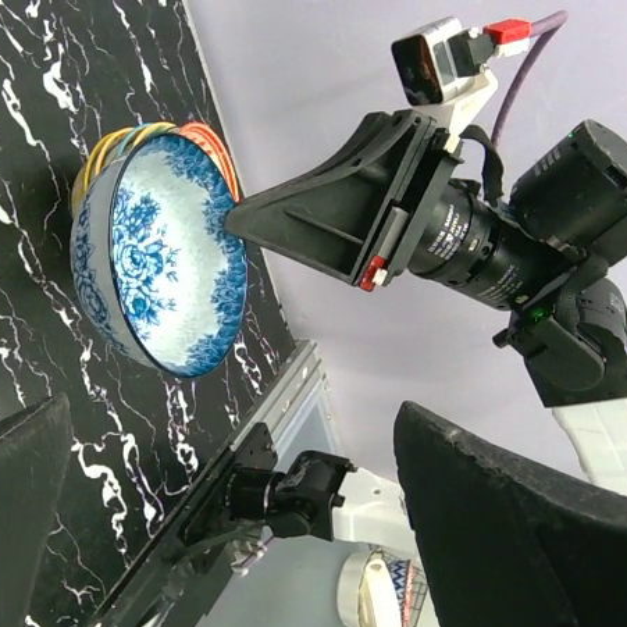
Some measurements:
| gripper tip distance to the blue bowl seen at column 157, row 264 | 17.2 cm |
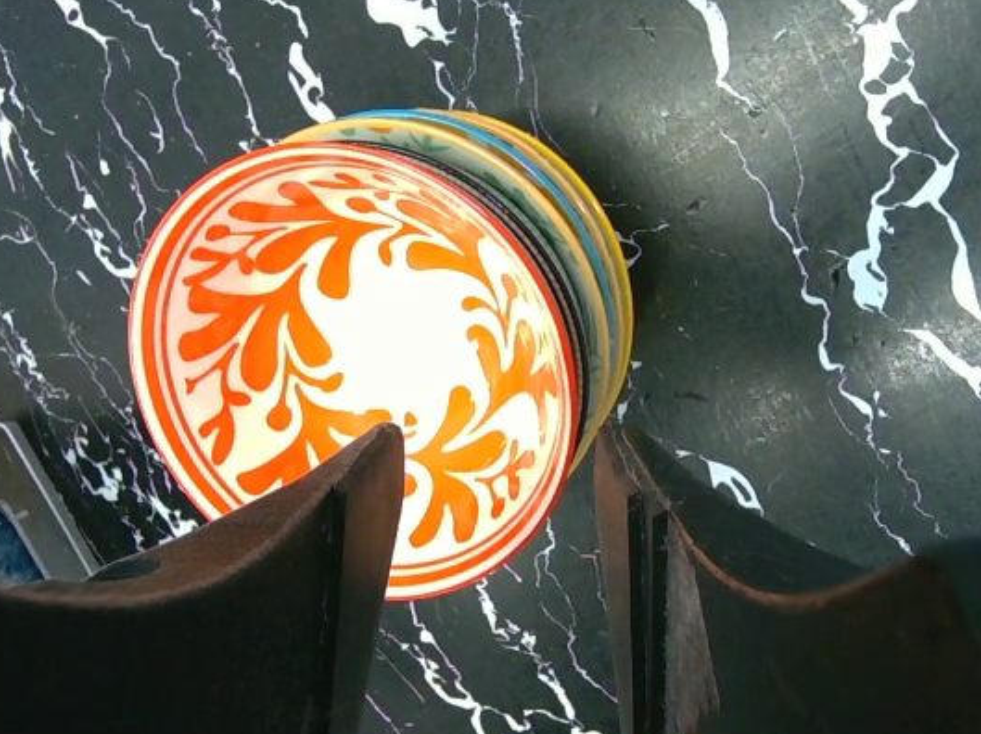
| gripper tip distance to the red-orange leaf-patterned bowl seen at column 329, row 291 | 8.8 cm |
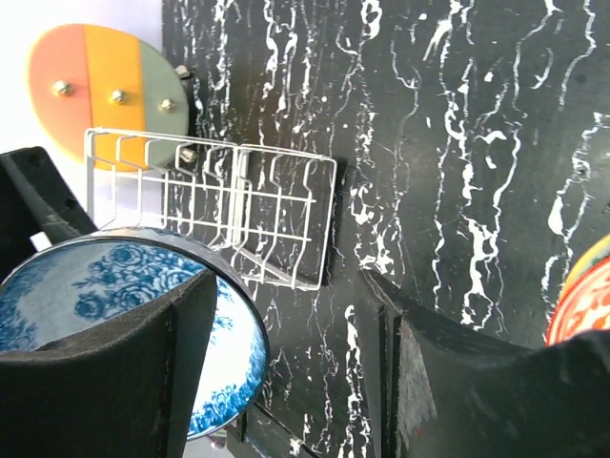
| gripper tip distance to the rack seen at column 257, row 202 | 40.9 cm |
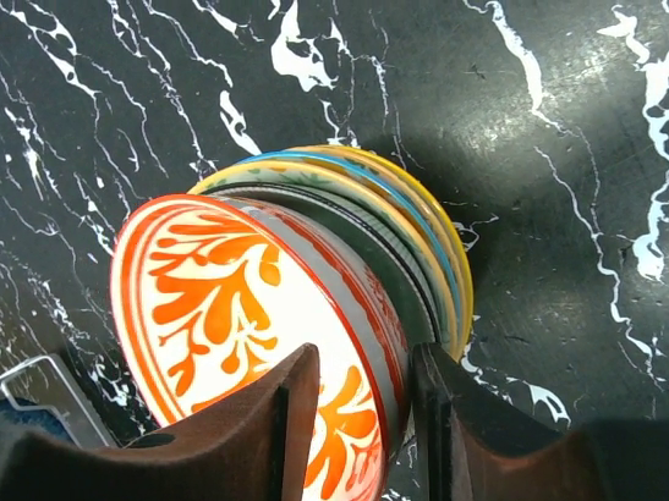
| gripper tip distance to the red-orange leaf-patterned bowl seen at column 224, row 286 | 7.3 cm |
